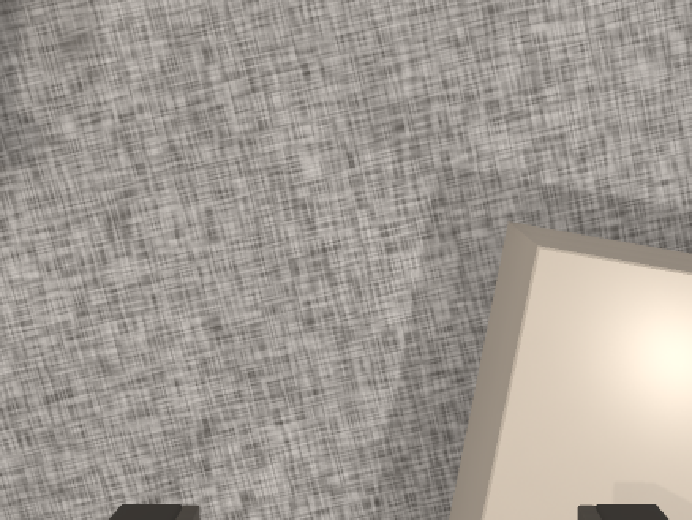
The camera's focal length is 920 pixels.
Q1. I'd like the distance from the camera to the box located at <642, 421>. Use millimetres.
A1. Approximately 300 mm

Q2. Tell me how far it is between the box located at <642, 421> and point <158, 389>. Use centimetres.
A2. Approximately 18.7 cm

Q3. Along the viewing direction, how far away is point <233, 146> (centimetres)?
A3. Approximately 35.7 cm

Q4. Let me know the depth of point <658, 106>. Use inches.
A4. Approximately 13.7 in

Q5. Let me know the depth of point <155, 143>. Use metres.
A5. Approximately 0.358 m

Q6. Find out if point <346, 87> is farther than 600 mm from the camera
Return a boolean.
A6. False

